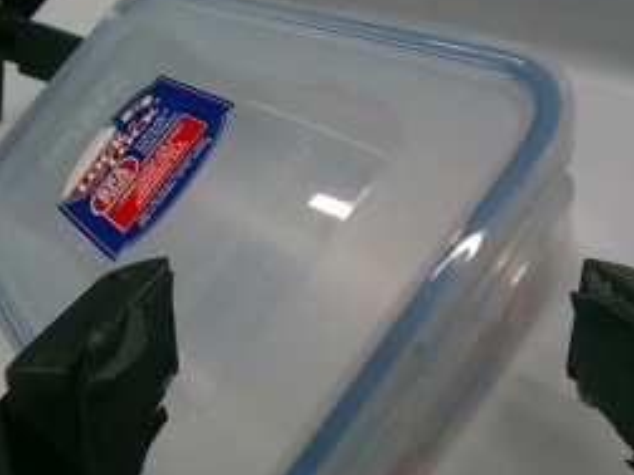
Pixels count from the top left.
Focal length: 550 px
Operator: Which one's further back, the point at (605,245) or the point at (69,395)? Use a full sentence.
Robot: Of the point at (605,245) and the point at (69,395), the one sitting further away is the point at (605,245).
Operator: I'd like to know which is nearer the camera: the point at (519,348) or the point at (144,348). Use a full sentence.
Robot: Between the point at (519,348) and the point at (144,348), the one more in the foreground is the point at (144,348).
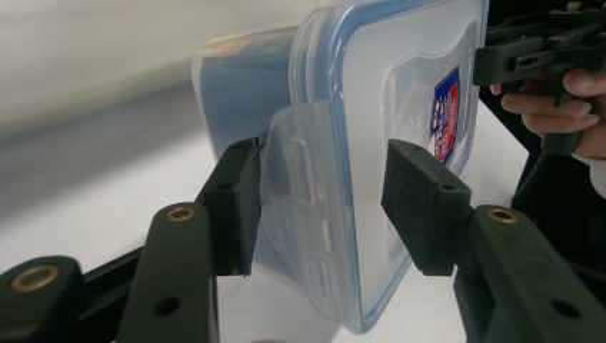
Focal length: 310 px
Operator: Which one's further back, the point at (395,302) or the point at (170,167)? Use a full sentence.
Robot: Of the point at (395,302) and the point at (170,167), the one sitting further away is the point at (395,302).
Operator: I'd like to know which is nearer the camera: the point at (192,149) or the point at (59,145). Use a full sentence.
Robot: Between the point at (192,149) and the point at (59,145), the one more in the foreground is the point at (59,145).
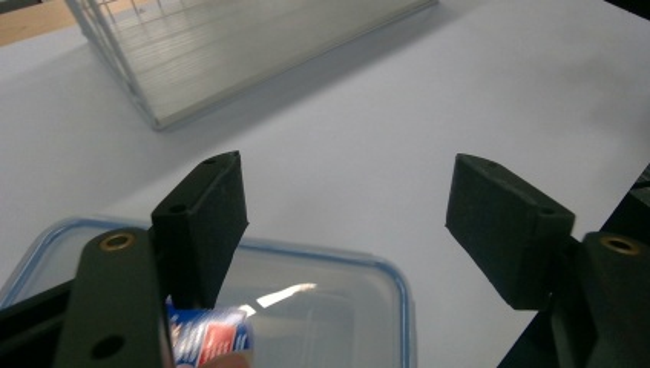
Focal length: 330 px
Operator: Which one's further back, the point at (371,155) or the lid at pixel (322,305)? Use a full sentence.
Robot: Of the point at (371,155) and the lid at pixel (322,305), the one sitting further away is the point at (371,155).
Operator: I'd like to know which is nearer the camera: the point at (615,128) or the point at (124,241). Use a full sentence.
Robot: Between the point at (615,128) and the point at (124,241), the one more in the foreground is the point at (124,241).
